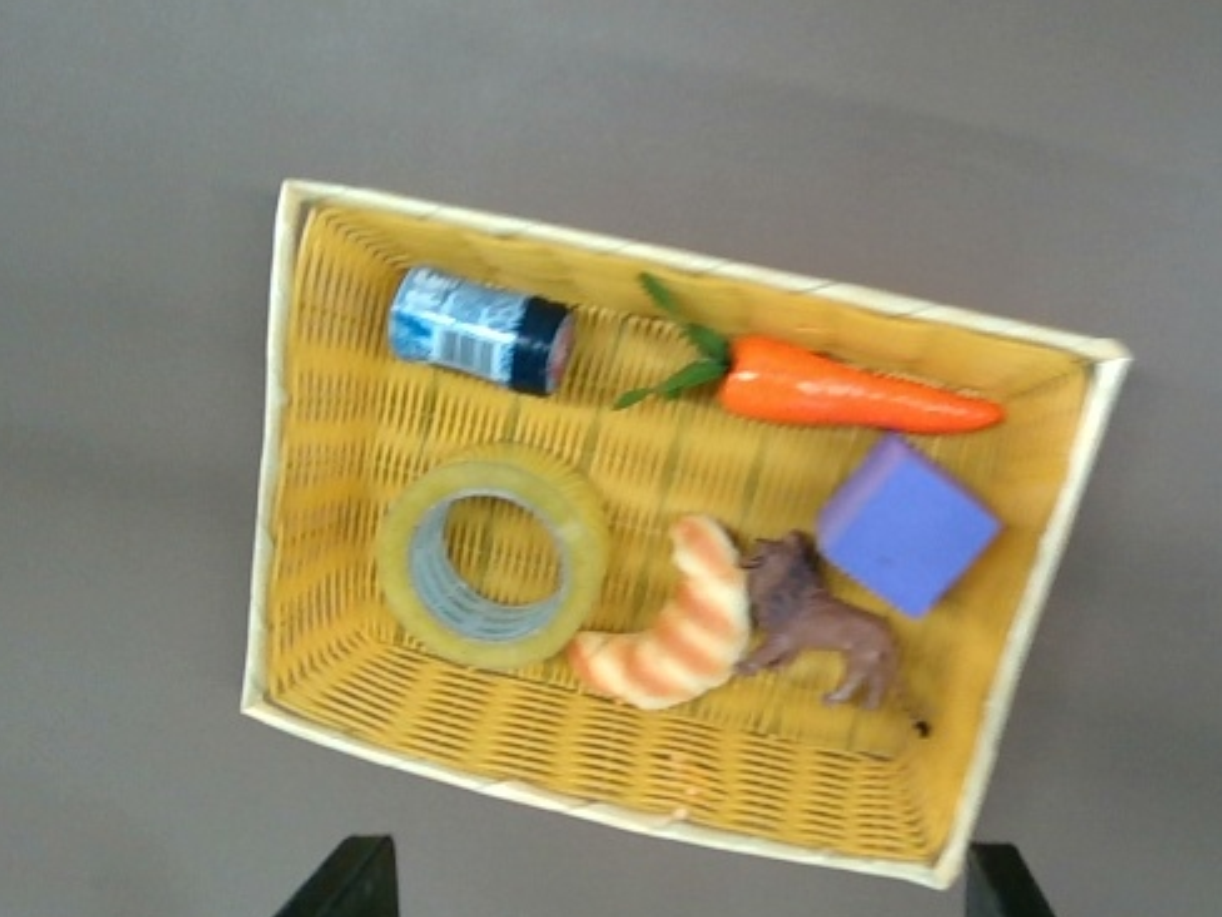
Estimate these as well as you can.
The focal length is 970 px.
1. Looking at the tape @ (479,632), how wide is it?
Roughly 11.5 cm.
